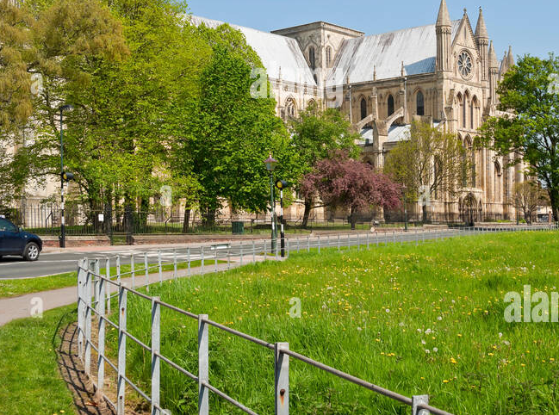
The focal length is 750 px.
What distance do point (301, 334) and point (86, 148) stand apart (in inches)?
1335

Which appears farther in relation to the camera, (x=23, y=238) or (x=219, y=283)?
(x=23, y=238)

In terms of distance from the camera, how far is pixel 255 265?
2079cm

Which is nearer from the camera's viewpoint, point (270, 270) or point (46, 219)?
point (270, 270)

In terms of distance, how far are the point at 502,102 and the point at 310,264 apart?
130 feet

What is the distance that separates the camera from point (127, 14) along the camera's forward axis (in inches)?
1754

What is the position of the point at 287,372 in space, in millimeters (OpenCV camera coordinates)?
(45, 916, 4320)

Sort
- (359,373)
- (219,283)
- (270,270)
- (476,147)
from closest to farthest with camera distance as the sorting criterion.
(359,373)
(219,283)
(270,270)
(476,147)

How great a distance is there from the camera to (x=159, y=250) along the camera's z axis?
30667 mm

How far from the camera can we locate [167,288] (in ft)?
49.7

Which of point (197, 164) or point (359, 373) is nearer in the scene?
point (359, 373)

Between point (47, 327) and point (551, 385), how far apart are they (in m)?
8.09

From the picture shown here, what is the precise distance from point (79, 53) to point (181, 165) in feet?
29.9

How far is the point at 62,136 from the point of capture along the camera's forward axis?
3731 centimetres

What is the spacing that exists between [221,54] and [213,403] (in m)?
42.9

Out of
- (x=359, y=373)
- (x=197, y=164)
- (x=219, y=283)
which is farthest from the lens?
(x=197, y=164)

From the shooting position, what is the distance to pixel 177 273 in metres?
20.0

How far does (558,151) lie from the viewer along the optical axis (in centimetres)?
5174

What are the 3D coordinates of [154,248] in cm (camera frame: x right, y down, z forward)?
(-547, 175, 3331)

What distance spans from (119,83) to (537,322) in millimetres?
34700

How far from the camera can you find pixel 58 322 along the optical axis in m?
12.4

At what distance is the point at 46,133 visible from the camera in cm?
4153

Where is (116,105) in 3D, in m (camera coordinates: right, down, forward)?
(-9.08, -5.71, 41.53)
